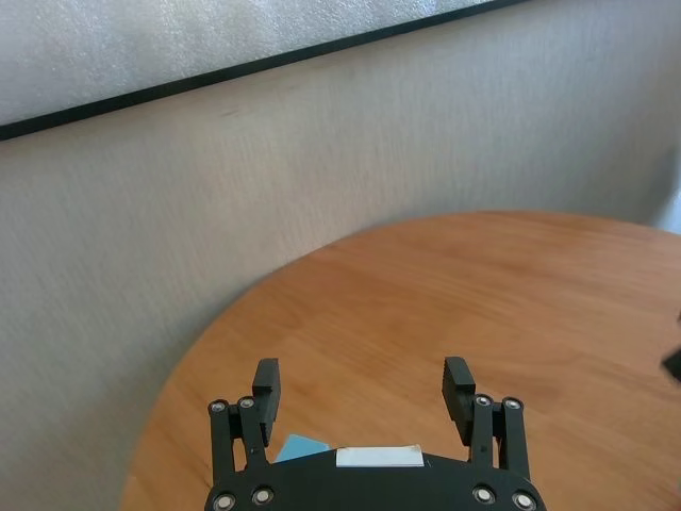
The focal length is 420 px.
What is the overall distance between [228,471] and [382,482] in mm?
45

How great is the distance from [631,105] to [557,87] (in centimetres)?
27.3

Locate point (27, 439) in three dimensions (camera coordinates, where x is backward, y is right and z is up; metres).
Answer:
(-0.469, -0.350, -0.203)

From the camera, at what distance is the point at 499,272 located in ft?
1.503

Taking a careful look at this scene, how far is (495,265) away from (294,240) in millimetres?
254

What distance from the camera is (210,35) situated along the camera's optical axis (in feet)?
1.316

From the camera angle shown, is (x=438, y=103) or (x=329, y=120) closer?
(x=329, y=120)

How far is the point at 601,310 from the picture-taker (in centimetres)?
38.0

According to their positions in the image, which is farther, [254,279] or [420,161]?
[420,161]

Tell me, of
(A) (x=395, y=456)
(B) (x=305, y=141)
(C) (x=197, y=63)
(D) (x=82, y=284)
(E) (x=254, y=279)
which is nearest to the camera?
(A) (x=395, y=456)

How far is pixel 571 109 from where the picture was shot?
76.2 cm

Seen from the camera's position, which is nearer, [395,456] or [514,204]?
[395,456]

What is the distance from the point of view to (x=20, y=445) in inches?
18.44

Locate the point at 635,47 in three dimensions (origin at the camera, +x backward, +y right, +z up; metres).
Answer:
(-0.791, 0.574, 0.406)

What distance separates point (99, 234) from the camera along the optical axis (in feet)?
1.418

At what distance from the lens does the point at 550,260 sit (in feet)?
1.498

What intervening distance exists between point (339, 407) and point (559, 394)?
0.559ft

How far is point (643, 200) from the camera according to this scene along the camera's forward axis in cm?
104.6

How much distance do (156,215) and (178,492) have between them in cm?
27.8

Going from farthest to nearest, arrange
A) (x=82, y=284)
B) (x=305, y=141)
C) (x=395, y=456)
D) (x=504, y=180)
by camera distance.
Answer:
(x=504, y=180), (x=305, y=141), (x=82, y=284), (x=395, y=456)

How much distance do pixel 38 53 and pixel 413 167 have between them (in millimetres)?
456

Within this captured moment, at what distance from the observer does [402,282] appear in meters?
0.477

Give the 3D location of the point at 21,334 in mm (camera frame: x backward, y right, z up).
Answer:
(-428, -325, -78)
